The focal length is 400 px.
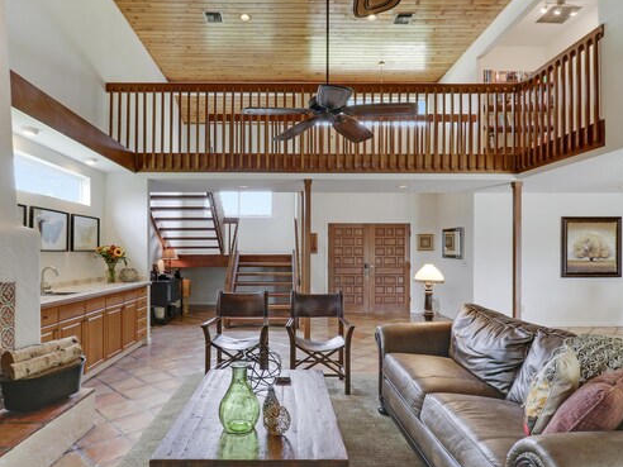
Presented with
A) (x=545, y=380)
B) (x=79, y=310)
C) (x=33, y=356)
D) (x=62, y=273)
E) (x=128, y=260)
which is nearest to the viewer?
(x=545, y=380)

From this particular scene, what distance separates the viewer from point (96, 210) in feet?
16.8

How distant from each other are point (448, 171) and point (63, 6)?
5.04 metres

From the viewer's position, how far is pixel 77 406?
8.55 ft

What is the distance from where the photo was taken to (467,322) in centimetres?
325

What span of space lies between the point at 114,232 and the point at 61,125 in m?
2.06

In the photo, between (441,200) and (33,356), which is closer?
(33,356)

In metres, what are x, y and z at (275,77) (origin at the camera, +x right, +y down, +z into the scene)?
(-0.73, -3.07, 7.96)

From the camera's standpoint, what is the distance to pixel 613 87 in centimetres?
393

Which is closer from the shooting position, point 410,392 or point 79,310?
point 410,392

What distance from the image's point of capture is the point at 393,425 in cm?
299

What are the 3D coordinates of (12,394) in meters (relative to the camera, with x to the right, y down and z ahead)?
(-1.87, 1.00, 2.34)

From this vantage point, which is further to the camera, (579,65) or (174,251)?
(174,251)

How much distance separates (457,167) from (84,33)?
503cm

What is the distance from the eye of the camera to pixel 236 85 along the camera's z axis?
536cm

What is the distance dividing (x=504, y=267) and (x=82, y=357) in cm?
623

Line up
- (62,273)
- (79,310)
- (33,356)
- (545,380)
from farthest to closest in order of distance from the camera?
(62,273) → (79,310) → (33,356) → (545,380)

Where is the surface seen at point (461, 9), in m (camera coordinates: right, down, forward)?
(2.15, -3.24, 6.05)

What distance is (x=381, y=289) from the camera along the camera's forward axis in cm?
839

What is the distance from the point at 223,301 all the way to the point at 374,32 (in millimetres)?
4886

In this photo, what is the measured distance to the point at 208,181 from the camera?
557 cm

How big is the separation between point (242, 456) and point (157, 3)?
6.05 meters

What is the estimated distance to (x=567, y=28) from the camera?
7.11 metres
